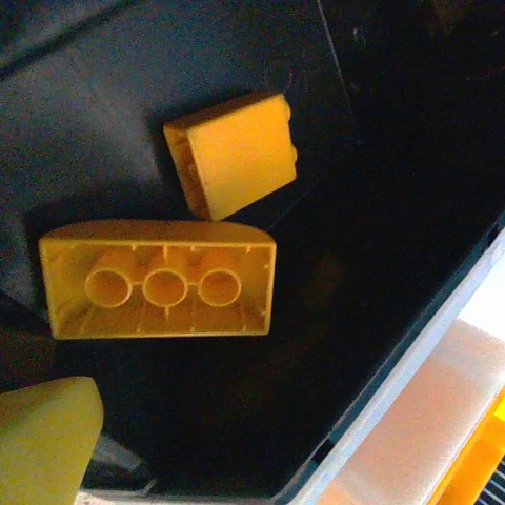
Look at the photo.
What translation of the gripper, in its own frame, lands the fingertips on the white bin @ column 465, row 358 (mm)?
91mm right, 84mm down and 111mm forward
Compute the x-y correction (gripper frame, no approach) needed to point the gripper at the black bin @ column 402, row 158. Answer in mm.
42mm right and 29mm up
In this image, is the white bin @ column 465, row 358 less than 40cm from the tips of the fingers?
Yes
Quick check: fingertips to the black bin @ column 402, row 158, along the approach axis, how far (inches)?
~4.3in
